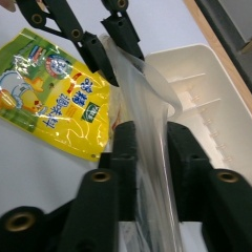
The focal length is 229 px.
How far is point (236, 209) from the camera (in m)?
0.055
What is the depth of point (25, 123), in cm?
32.5
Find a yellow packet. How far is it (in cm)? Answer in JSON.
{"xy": [49, 99], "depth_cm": 34.6}
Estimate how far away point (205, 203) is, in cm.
7.4
